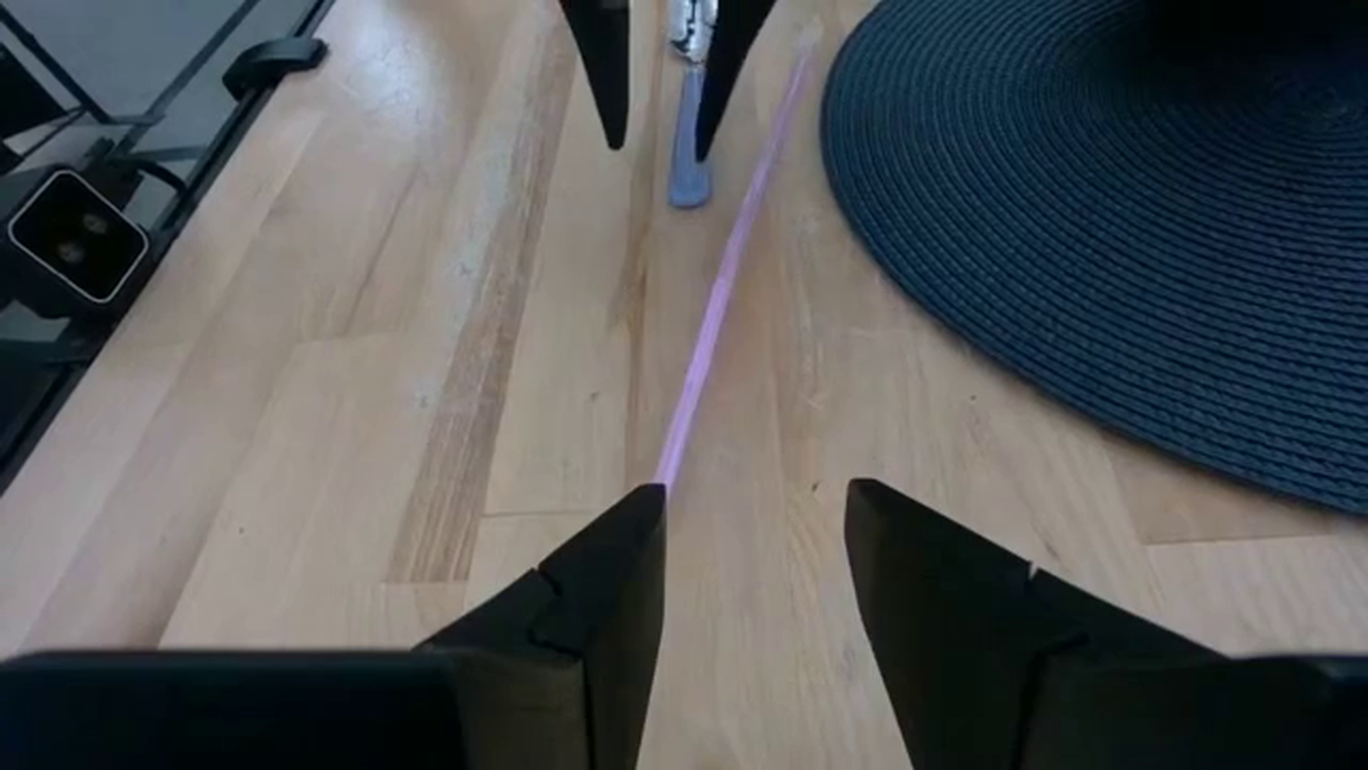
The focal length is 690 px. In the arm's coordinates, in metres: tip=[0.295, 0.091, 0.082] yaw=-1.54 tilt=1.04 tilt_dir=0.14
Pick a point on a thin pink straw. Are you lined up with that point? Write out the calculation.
Thin pink straw: at (680, 426)
Where the gripper would land if lowered vertically: (787, 672)
Error right in the picture ≈ -0.028 m
Error up in the picture ≈ 0.077 m
Picture right, in the arm's axes = (cos(yaw), sin(yaw)) = (cos(-1.54), sin(-1.54)) = (0.031, -1.000)
Picture up, in the arm's axes = (-sin(yaw), cos(yaw)) = (1.000, 0.031)
Move = error right × picture right + error up × picture up = -0.028 × (0.031, -1.000) + 0.077 × (1.000, 0.031) = (0.076, 0.030) m
New position = tip + move = (0.295, 0.091) + (0.076, 0.030) = (0.371, 0.121) m
Distance to move = √(0.076² + 0.030²) = 0.082 m
Lined up (within 0.02 m)? 0.082 ≥ 0.02, so no
